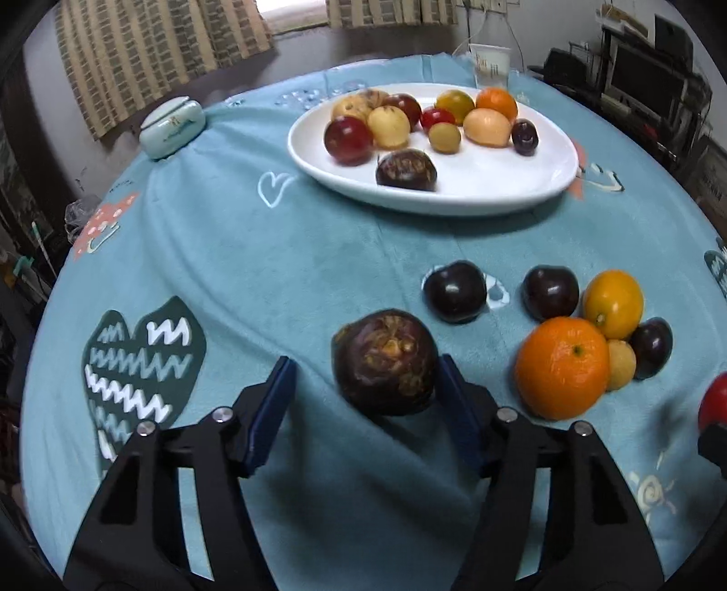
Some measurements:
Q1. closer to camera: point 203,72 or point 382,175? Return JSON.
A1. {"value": "point 382,175"}

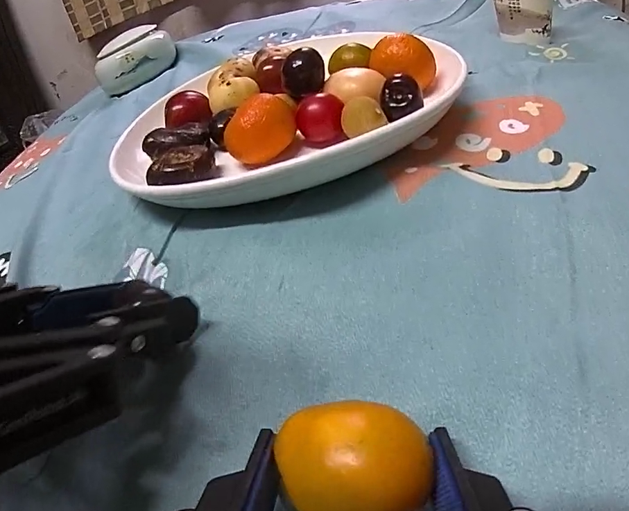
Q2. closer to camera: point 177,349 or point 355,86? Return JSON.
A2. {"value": "point 177,349"}

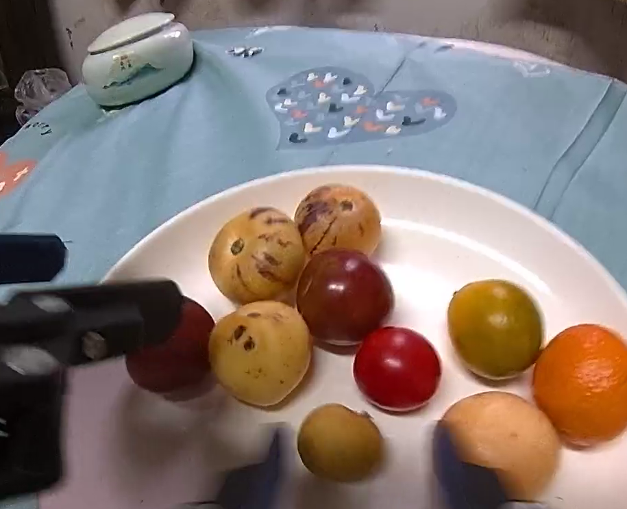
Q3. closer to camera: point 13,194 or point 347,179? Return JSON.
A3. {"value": "point 347,179"}

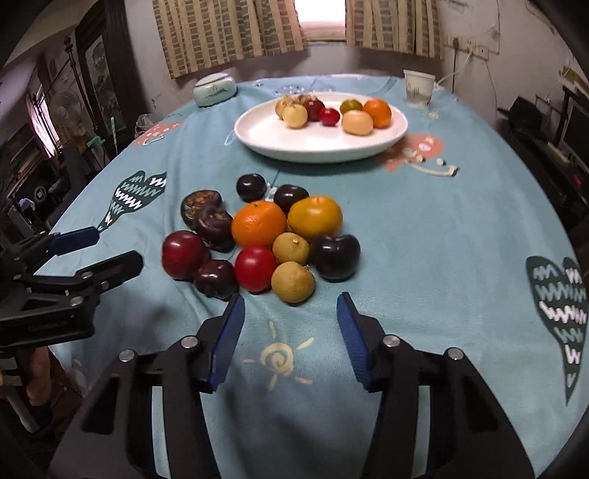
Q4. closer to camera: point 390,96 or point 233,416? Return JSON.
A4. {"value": "point 233,416"}

